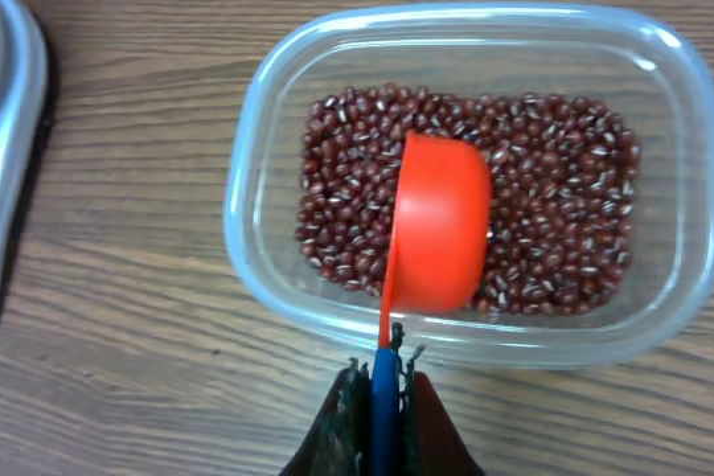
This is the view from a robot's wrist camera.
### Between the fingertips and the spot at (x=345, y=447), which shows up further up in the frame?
The fingertips

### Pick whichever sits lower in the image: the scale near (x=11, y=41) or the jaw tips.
The jaw tips

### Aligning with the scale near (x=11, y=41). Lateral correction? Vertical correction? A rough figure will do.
9 inches to the left, 3 inches up

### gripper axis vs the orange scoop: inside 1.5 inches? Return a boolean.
True

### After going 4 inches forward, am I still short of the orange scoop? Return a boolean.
False

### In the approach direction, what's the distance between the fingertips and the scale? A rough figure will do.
About 8 inches

